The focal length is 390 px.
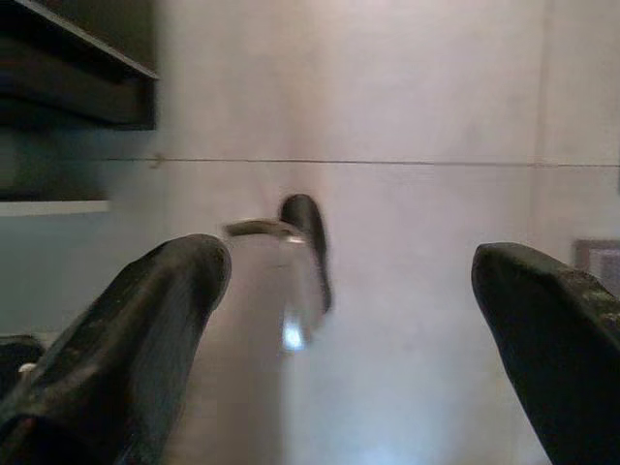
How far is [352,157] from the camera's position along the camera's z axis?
0.601 meters

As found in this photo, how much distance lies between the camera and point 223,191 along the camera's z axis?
2.060 ft

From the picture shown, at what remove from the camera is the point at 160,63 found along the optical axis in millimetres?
619

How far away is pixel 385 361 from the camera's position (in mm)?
626

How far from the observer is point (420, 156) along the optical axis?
23.27 inches

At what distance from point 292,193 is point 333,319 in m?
0.211

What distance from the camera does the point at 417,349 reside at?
2.028 ft

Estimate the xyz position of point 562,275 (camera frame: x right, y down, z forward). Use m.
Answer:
(0.046, 0.009, 0.072)

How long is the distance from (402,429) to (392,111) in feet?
1.654

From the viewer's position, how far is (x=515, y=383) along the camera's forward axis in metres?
0.085

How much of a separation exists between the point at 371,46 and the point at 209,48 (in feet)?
0.815

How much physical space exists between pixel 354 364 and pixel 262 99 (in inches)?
17.50

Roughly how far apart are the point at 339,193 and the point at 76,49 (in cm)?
38.2

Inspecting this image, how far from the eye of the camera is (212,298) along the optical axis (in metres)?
0.100

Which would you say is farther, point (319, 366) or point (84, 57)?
point (319, 366)

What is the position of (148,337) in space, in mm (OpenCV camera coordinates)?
(-27, 18, 65)

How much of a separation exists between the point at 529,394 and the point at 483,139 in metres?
0.570

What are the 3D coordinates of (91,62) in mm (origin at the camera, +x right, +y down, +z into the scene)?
(-265, -200, 473)

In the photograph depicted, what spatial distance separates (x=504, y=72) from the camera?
1.865 feet
